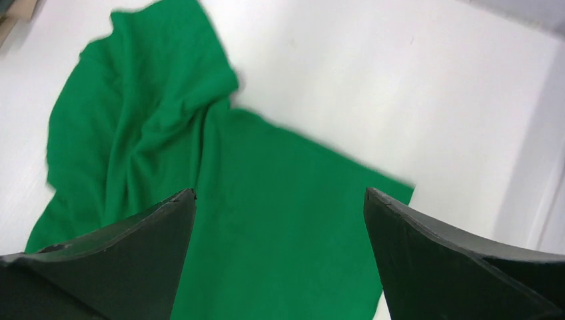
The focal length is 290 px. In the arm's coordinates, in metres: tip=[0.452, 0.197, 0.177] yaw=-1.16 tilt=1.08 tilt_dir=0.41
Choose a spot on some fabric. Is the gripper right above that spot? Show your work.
Fabric: at (150, 136)
Going straight down, the gripper lands at: (279, 206)
Offset right in the picture ≈ -0.144 m
Offset up in the picture ≈ 0.078 m
Picture right, in the arm's axes = (cos(yaw), sin(yaw)) = (cos(-1.16), sin(-1.16)) = (0.399, -0.917)
Picture up, in the arm's axes = (-sin(yaw), cos(yaw)) = (0.917, 0.399)
Move = offset right × picture right + offset up × picture up = -0.144 × (0.399, -0.917) + 0.078 × (0.917, 0.399) = (0.014, 0.163) m
New position = tip + move = (0.452, 0.197) + (0.014, 0.163) = (0.466, 0.360) m
Length of the move = √(0.014² + 0.163²) = 0.164 m
Lined up (within 0.02 m)? 0.164 ≥ 0.02, so no
